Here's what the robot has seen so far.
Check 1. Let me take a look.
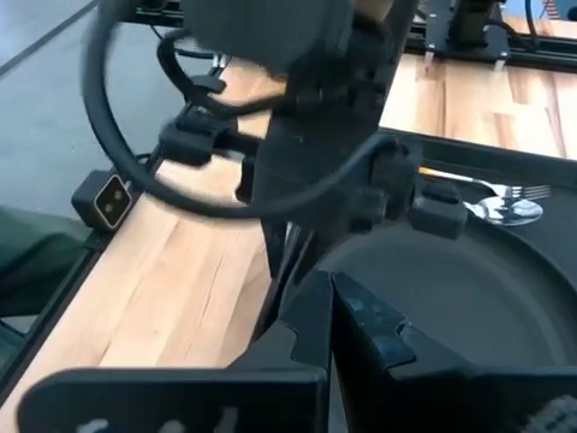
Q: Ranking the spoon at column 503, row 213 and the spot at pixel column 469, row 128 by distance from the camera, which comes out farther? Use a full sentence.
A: Measured from the camera, the farther of the spoon at column 503, row 213 and the spot at pixel column 469, row 128 is the spot at pixel column 469, row 128.
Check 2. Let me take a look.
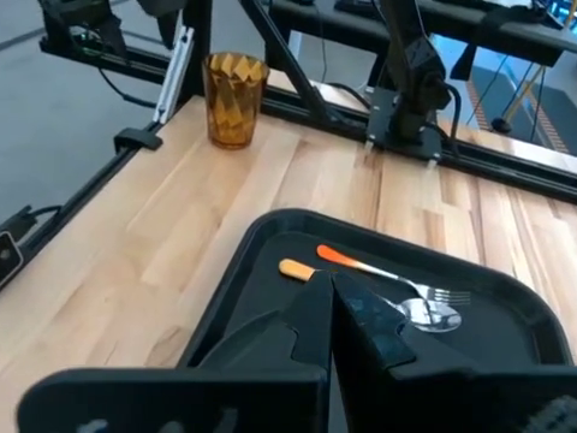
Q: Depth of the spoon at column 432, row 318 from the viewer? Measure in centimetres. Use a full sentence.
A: Looking through the camera, the spoon at column 432, row 318 is about 39.8 centimetres away.
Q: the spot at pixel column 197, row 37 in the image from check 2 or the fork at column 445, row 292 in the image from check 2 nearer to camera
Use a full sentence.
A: Measured from the camera, the closer of the spot at pixel column 197, row 37 in the image from check 2 and the fork at column 445, row 292 in the image from check 2 is the fork at column 445, row 292 in the image from check 2.
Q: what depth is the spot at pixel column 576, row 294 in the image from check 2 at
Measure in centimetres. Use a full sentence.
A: Looking through the camera, the spot at pixel column 576, row 294 in the image from check 2 is about 48.6 centimetres away.
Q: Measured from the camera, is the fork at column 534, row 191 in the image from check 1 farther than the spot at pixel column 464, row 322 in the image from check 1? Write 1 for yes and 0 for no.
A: 1
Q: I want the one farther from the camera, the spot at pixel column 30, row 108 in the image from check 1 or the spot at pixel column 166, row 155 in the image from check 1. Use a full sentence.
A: Of the spot at pixel column 30, row 108 in the image from check 1 and the spot at pixel column 166, row 155 in the image from check 1, the more remote from the camera is the spot at pixel column 30, row 108 in the image from check 1.
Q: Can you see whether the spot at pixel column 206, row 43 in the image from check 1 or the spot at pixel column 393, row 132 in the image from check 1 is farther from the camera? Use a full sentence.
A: Of the two, the spot at pixel column 206, row 43 in the image from check 1 and the spot at pixel column 393, row 132 in the image from check 1, the farther is the spot at pixel column 393, row 132 in the image from check 1.
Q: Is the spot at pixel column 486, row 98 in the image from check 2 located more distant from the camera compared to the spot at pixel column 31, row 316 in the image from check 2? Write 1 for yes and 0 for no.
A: 1
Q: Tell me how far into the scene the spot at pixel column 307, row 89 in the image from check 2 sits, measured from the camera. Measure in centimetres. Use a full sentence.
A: Seen from the camera, the spot at pixel column 307, row 89 in the image from check 2 lies at a depth of 62.7 centimetres.
